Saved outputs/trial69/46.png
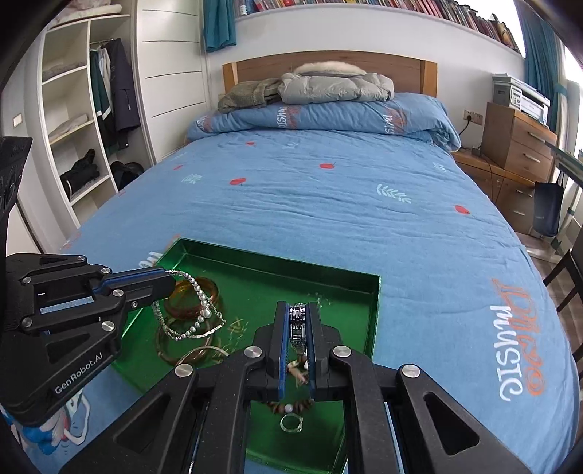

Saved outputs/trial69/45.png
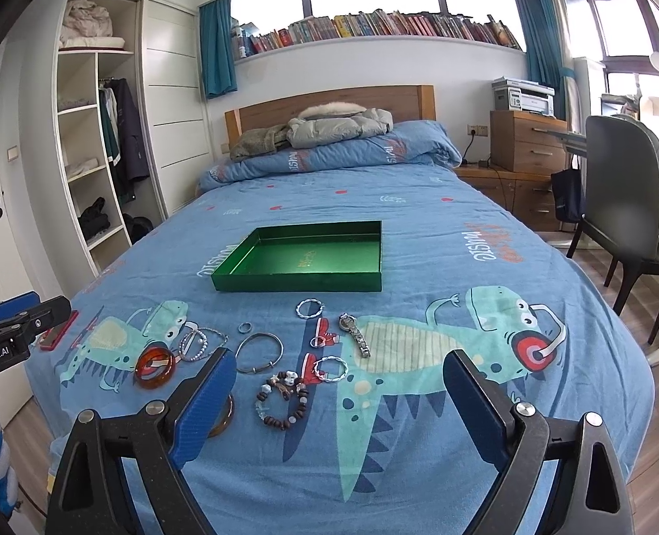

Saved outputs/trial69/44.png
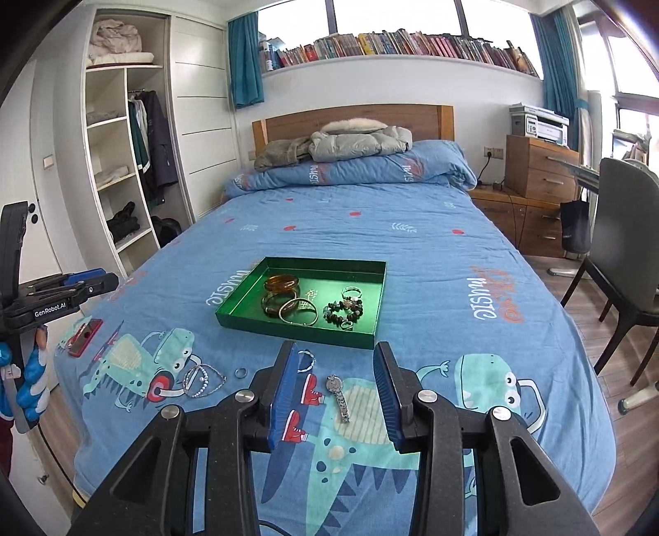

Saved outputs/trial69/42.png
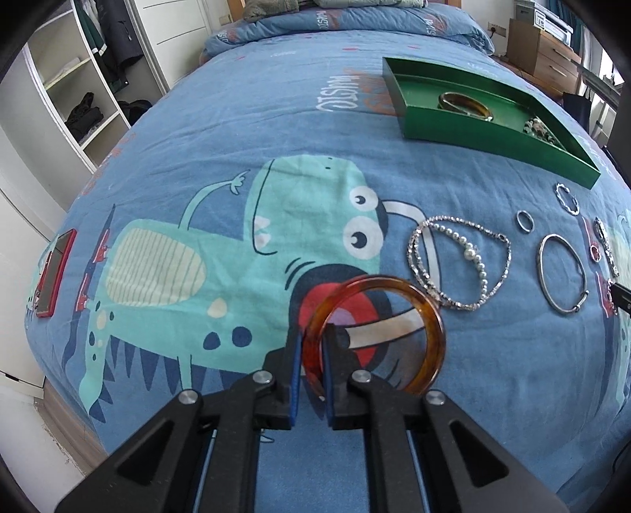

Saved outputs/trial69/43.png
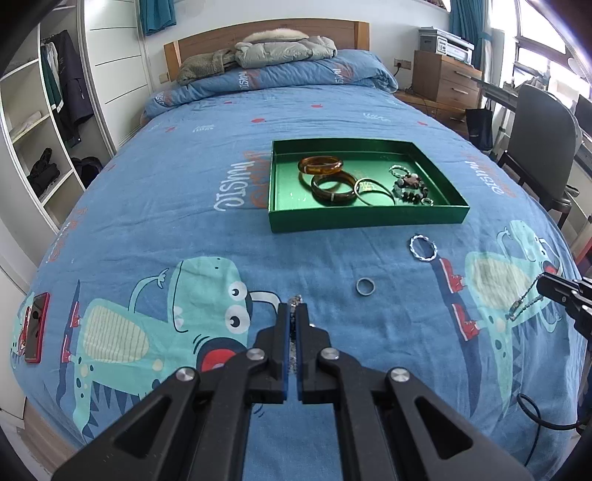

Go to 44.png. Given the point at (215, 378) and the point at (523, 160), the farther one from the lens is the point at (523, 160).
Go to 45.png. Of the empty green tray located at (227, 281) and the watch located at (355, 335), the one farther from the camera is the empty green tray.
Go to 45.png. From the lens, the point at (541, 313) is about 0.309 m away.
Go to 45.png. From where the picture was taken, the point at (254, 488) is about 0.196 m away.
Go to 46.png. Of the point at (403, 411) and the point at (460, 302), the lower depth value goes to the point at (403, 411).
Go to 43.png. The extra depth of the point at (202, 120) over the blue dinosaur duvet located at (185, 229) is 0.389 m.
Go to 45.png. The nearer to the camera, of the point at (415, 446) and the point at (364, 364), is the point at (415, 446).
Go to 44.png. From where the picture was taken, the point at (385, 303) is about 0.478 m away.
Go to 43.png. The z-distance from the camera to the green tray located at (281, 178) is 0.372 m.
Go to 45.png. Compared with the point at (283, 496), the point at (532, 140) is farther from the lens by 1.113 m.
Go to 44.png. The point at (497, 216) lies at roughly 1.391 m from the camera.
